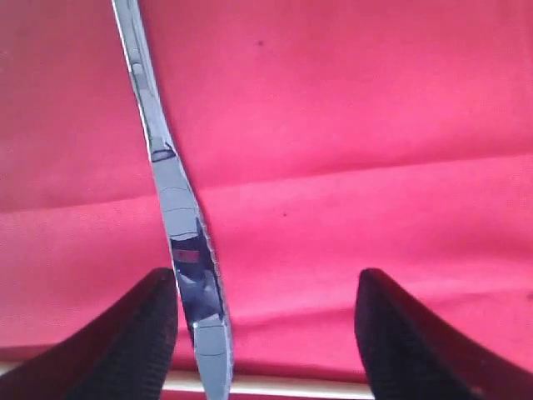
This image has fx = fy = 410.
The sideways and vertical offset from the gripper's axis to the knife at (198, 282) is 2.7 cm left and 2.1 cm down.
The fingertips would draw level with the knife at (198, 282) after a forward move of 3.9 cm.
